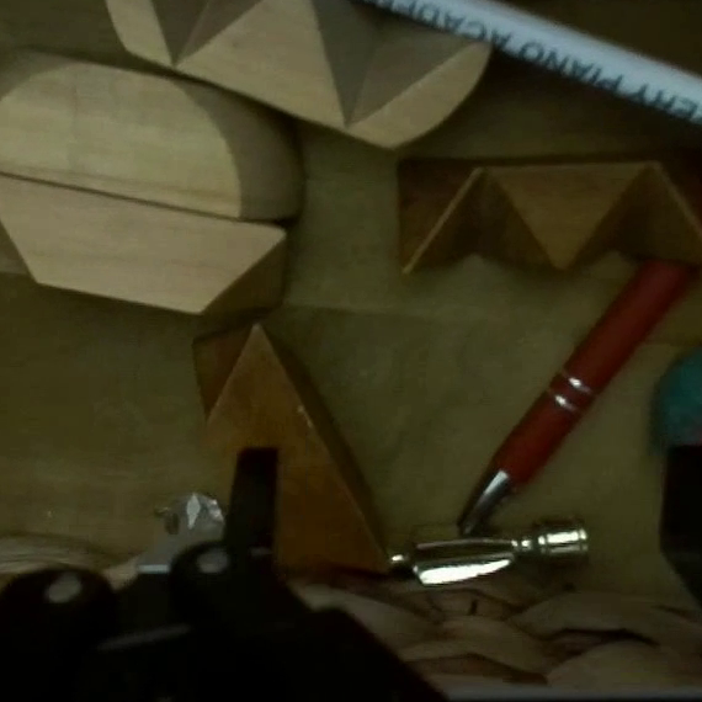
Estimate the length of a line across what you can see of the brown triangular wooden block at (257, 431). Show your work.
Physical span ≈ 6.0 cm
Edges: (207, 337), (330, 568)
Span in pixels = √((330 - 207)² + (568 - 337)²) = 262 px
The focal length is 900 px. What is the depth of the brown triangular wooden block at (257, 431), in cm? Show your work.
Depth = focal length · physical span / span in pixels = 900 · 6.0 / 262 = 20.6 cm
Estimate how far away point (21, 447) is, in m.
0.225
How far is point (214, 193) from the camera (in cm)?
17.7
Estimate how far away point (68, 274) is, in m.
0.186
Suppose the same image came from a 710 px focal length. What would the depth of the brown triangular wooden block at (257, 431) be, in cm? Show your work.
Depth = focal length · physical span / span in pixels = 710 · 6.0 / 262 = 16.3 cm
